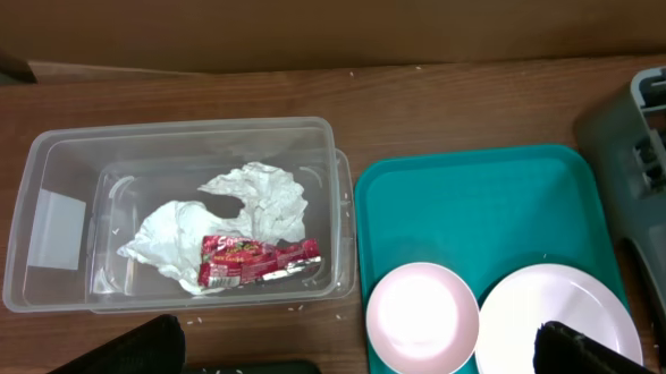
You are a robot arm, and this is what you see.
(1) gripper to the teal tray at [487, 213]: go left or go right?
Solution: right
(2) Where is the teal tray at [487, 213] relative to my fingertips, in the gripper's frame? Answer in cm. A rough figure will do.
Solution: 16 to the right, 14 down, 34 forward
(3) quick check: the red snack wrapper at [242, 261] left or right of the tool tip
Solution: left
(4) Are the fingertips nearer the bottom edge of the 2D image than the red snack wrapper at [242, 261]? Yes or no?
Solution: yes
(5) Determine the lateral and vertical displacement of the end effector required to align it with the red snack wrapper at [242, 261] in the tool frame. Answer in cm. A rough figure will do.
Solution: 14 to the left, 17 down
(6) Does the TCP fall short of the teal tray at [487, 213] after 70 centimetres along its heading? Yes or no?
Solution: no
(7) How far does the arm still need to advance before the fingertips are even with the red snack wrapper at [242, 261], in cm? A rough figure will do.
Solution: 28
